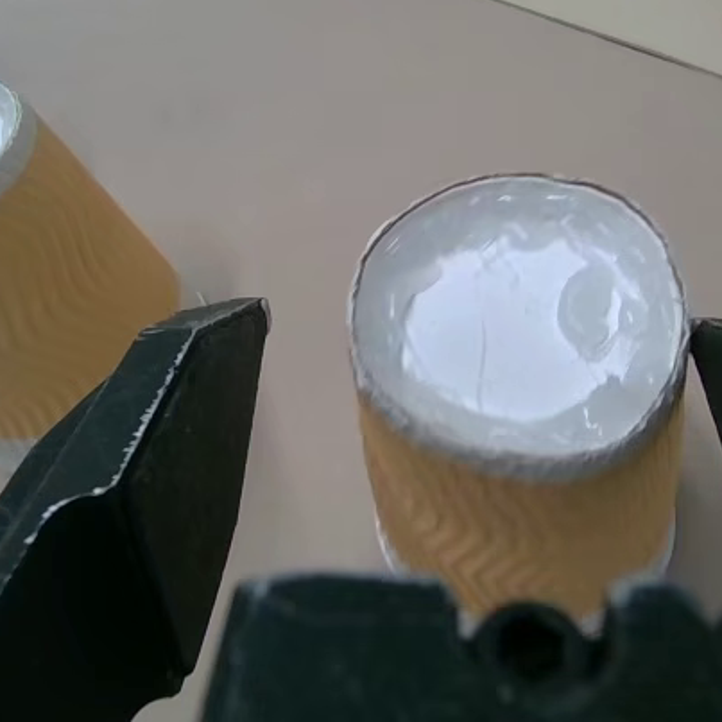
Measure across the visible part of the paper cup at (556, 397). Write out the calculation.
Real size ≈ 4.2 cm
Opposite edges: (358, 391), (680, 401)
Size in pixels = √((680 - 358)² + (401 - 391)²) = 322 px
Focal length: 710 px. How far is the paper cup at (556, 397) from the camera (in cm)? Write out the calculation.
Depth = focal length · real size / size in pixels = 710 · 4.2 / 322 = 9.3 cm
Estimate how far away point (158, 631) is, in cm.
6.5
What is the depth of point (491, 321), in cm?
10.1
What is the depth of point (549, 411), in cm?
9.0
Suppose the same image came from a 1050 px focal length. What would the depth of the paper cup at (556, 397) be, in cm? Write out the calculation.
Depth = focal length · real size / size in pixels = 1050 · 4.2 / 322 = 13.7 cm
